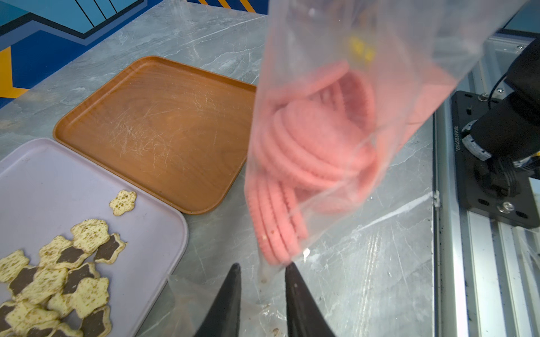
### The brown tray near column 162, row 125: how far in front of the fingers, along the direction the hand points? Answer in cm.
That'd be 23.4 cm.

### The lilac tray near column 57, row 190: how far in front of the fingers, along the direction the hand points? Answer in cm.
That'd be 14.8 cm.

### How far do the fingertips need to slide left or right to match up with the lilac tray near column 57, row 190? Answer in cm.
Should be 27.6 cm left.

### to point at the brown tray near column 162, row 125 how must the gripper move in left right and up down
Answer in cm.
Go 16.2 cm left and 0.5 cm up.

